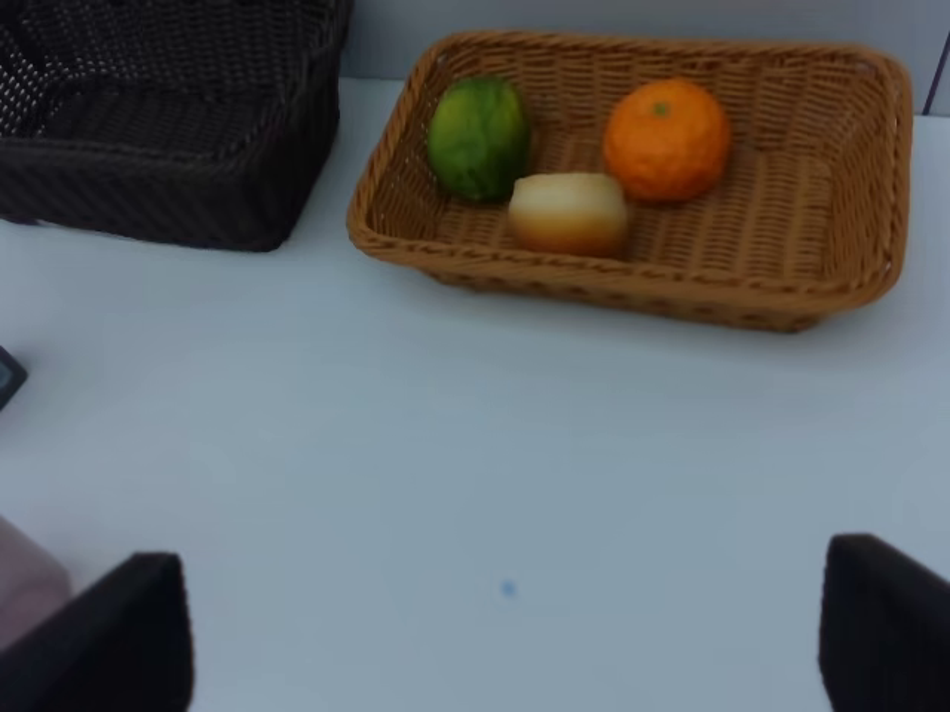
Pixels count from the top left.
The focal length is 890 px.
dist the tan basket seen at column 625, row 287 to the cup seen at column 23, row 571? Roughly 32.4 centimetres
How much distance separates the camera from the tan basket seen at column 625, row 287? Roughly 45.6 centimetres
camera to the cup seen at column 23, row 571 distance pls Roughly 43.2 centimetres
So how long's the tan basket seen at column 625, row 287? Roughly 29.7 centimetres
